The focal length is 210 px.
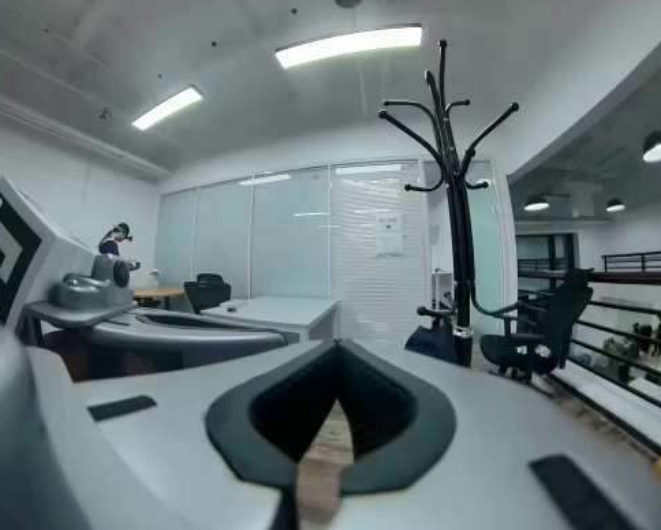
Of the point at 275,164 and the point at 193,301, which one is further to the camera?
the point at 275,164

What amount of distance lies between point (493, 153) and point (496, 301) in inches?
70.83

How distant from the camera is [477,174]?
7.076 feet

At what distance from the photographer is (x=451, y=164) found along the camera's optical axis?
43.1 cm

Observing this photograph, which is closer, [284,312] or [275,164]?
[284,312]

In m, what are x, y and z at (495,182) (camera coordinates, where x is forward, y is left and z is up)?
(1.883, -1.931, 0.923)

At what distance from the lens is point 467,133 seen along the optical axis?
6.225 feet

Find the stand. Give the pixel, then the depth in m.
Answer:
[451,171], 0.433 m

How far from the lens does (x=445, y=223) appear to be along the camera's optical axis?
11.302 feet

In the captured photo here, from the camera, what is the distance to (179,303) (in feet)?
8.872

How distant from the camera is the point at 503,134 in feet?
5.665

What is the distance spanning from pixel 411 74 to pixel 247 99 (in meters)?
2.198

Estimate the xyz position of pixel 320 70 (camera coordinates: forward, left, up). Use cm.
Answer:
(185.7, 14.3, 234.5)

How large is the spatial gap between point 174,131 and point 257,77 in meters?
1.844

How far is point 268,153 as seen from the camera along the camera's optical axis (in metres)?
2.560

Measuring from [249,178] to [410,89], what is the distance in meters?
2.442

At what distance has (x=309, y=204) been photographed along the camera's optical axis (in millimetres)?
2422
